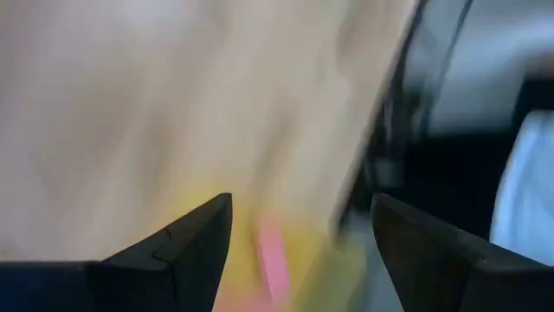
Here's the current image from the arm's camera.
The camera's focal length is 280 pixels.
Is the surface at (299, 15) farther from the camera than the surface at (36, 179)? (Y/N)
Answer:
Y.
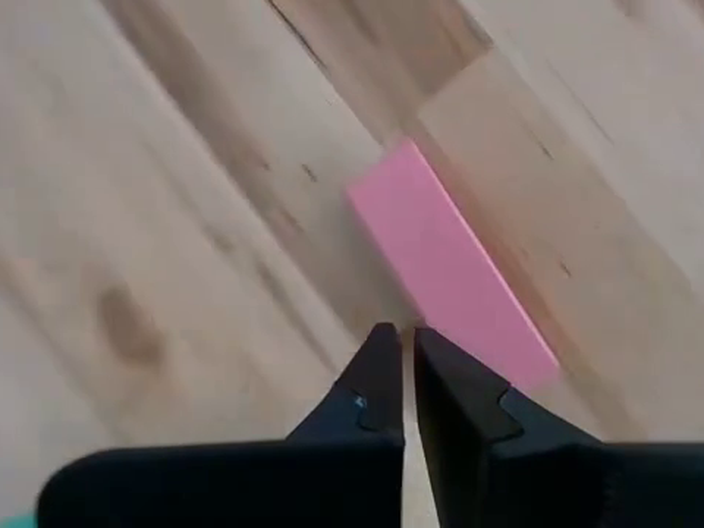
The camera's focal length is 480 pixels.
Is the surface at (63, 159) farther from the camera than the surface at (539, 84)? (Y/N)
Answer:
Y.
